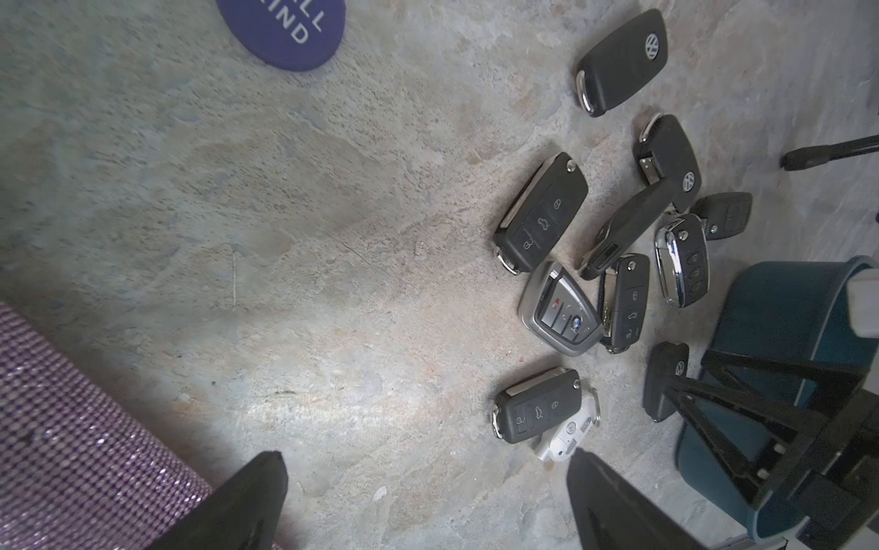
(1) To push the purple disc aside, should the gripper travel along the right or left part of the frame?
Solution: left
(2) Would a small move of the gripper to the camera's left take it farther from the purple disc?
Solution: no
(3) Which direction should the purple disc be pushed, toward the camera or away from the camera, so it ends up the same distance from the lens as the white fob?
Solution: away from the camera
